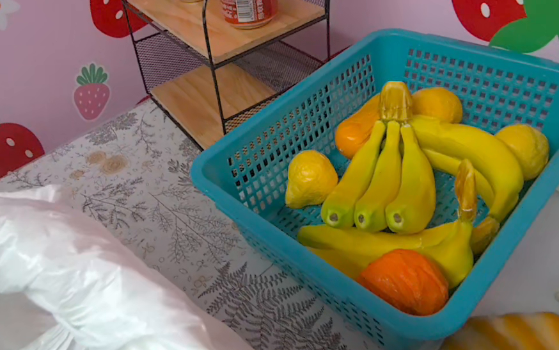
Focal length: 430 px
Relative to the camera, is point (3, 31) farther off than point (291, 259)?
yes
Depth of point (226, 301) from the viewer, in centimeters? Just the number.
42.9
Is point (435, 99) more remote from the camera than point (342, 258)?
yes
